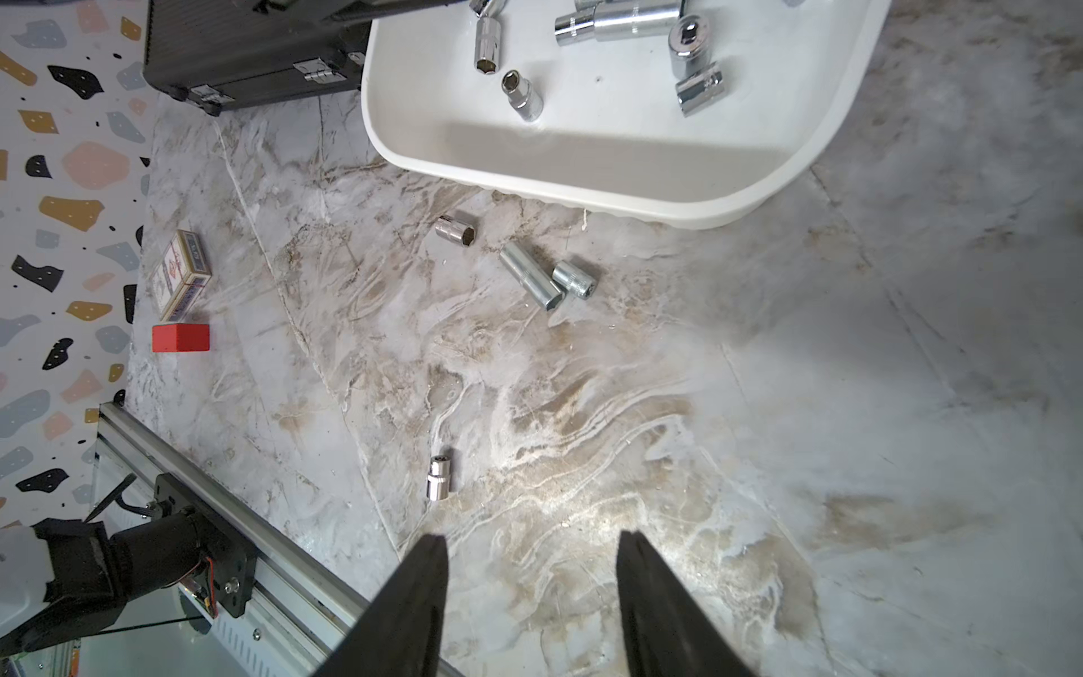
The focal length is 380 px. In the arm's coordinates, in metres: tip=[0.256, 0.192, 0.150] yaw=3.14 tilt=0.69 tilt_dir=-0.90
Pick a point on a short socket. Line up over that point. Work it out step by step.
Short socket: pixel (456, 229)
Going straight down, the gripper lands at: (647, 445)
Gap right in the image ≈ -0.123 m
Gap up in the image ≈ 0.129 m
Image right, in the arm's axes = (cos(yaw), sin(yaw)) = (cos(3.14), sin(3.14)) = (-1.000, 0.002)
Image up, in the arm's axes = (-sin(yaw), cos(yaw)) = (-0.002, -1.000)
Move = gap right × image right + gap up × image up = -0.123 × (-1.000, 0.002) + 0.129 × (-0.002, -1.000) = (0.123, -0.129) m
Target = tip + move = (0.256, 0.192) + (0.123, -0.129) = (0.379, 0.063) m
Distance to move = √(0.123² + (-0.129)²) = 0.178 m
Lined up before moving (within 0.02 m)? 0.178 ≥ 0.02, so no
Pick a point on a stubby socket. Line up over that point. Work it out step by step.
Stubby socket: pixel (576, 278)
Going straight down, the gripper lands at: (647, 445)
Gap right in the image ≈ -0.036 m
Gap up in the image ≈ 0.090 m
Image right, in the arm's axes = (cos(yaw), sin(yaw)) = (cos(3.14), sin(3.14)) = (-1.000, 0.002)
Image up, in the arm's axes = (-sin(yaw), cos(yaw)) = (-0.002, -1.000)
Move = gap right × image right + gap up × image up = -0.036 × (-1.000, 0.002) + 0.090 × (-0.002, -1.000) = (0.036, -0.090) m
Target = tip + move = (0.256, 0.192) + (0.036, -0.090) = (0.292, 0.102) m
Distance to move = √(0.036² + (-0.090)²) = 0.097 m
Lined up before moving (within 0.02 m)? 0.097 ≥ 0.02, so no
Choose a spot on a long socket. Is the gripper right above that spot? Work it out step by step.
Long socket: pixel (532, 275)
Going straight down, the gripper lands at: (647, 445)
Gap right in the image ≈ -0.064 m
Gap up in the image ≈ 0.094 m
Image right, in the arm's axes = (cos(yaw), sin(yaw)) = (cos(3.14), sin(3.14)) = (-1.000, 0.002)
Image up, in the arm's axes = (-sin(yaw), cos(yaw)) = (-0.002, -1.000)
Move = gap right × image right + gap up × image up = -0.064 × (-1.000, 0.002) + 0.094 × (-0.002, -1.000) = (0.064, -0.094) m
Target = tip + move = (0.256, 0.192) + (0.064, -0.094) = (0.320, 0.098) m
Distance to move = √(0.064² + (-0.094)²) = 0.114 m
Lined up (within 0.02 m)? 0.114 ≥ 0.02, so no
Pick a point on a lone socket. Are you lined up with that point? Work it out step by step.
Lone socket: pixel (439, 477)
Going straight down, the gripper lands at: (647, 445)
Gap right in the image ≈ -0.139 m
Gap up in the image ≈ -0.032 m
Image right, in the arm's axes = (cos(yaw), sin(yaw)) = (cos(3.14), sin(3.14)) = (-1.000, 0.002)
Image up, in the arm's axes = (-sin(yaw), cos(yaw)) = (-0.002, -1.000)
Move = gap right × image right + gap up × image up = -0.139 × (-1.000, 0.002) + (-0.032) × (-0.002, -1.000) = (0.139, 0.032) m
Target = tip + move = (0.256, 0.192) + (0.139, 0.032) = (0.395, 0.224) m
Distance to move = √(0.139² + 0.032²) = 0.143 m
Lined up (within 0.02 m)? 0.143 ≥ 0.02, so no
